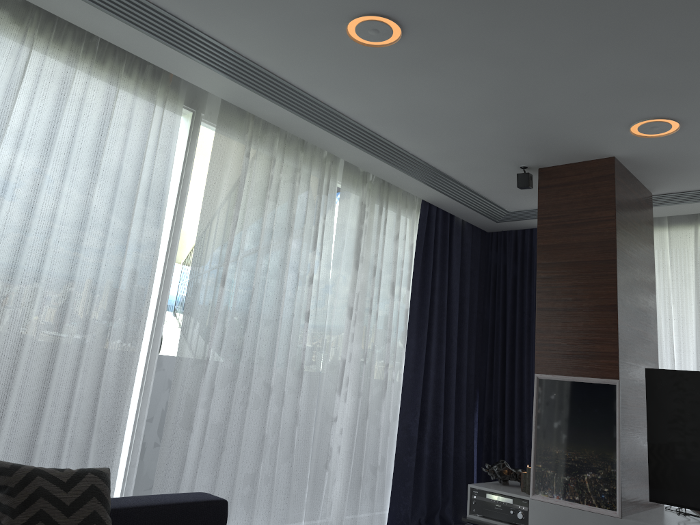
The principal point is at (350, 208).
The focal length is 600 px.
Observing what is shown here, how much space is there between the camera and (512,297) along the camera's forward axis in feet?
17.9

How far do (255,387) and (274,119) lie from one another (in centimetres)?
163

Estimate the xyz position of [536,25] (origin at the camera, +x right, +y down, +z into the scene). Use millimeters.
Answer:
(785, -768, 2534)

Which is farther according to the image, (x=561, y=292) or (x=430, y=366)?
(x=430, y=366)

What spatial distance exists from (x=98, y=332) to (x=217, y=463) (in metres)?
0.99

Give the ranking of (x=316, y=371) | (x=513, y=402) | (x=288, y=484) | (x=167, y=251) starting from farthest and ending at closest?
(x=513, y=402)
(x=316, y=371)
(x=288, y=484)
(x=167, y=251)

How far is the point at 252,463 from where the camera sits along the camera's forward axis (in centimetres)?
349

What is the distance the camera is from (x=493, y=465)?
3.95 metres

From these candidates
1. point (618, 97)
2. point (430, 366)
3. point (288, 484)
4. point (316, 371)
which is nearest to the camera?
point (618, 97)

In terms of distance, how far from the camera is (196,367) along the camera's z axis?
10.7ft

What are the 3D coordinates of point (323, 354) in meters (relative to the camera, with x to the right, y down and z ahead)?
(-0.17, 0.97, 4.01)

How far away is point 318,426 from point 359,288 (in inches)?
39.6

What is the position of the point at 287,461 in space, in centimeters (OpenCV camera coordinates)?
(-38, 154, 367)

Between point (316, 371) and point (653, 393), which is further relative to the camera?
point (316, 371)

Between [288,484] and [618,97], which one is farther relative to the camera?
[288,484]

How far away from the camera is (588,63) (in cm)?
278

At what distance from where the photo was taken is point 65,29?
3.01 metres

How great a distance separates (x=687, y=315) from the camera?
461cm

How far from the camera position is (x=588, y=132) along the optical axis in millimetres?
3476

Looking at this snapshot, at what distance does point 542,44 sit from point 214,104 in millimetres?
2043

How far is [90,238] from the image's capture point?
3002 mm

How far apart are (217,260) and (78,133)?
39.3 inches

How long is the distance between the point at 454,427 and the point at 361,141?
8.90 feet
